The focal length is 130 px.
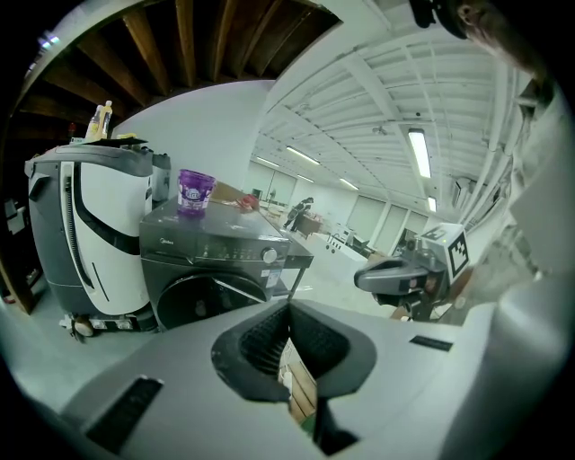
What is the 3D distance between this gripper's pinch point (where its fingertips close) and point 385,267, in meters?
0.20

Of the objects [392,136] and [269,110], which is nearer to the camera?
[392,136]

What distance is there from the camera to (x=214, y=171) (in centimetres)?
157.3

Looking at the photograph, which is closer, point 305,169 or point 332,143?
point 332,143

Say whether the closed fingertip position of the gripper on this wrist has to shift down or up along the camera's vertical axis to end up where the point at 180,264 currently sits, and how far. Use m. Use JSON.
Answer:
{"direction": "down", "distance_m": 0.068}

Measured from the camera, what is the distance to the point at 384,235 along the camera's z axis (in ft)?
16.17

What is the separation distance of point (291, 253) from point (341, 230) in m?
4.90

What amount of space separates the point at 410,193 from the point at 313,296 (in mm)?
4469

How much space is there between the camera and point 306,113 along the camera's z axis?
210.4cm

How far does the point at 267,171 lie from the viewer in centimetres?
560.6

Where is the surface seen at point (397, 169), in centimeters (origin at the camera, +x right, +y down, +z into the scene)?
(274.5, -153.2, 259.6)

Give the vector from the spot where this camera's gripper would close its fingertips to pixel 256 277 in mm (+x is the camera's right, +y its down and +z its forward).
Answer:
(-142, 156, 483)

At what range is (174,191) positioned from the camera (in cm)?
137.1

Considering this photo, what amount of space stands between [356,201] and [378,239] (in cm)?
200.3

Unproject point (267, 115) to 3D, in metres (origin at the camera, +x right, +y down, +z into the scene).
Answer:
(-0.394, -2.479, 2.349)

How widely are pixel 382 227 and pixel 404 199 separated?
1509 millimetres

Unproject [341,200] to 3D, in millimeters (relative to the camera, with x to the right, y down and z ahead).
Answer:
(2711, -1491, 6185)

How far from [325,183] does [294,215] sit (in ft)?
8.09

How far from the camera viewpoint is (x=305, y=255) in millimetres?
1471

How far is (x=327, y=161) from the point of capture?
4.12 m

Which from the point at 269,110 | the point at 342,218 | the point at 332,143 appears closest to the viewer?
the point at 269,110

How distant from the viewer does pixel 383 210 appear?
5025 millimetres

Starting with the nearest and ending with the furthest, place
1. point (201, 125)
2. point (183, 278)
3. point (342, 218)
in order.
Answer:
1. point (183, 278)
2. point (201, 125)
3. point (342, 218)

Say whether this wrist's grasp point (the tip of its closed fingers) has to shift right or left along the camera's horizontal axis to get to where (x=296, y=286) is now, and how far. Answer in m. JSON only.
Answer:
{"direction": "right", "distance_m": 0.122}

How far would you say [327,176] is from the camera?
17.995 feet

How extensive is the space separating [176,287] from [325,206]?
647.8 cm

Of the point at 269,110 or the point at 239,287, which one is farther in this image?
the point at 269,110
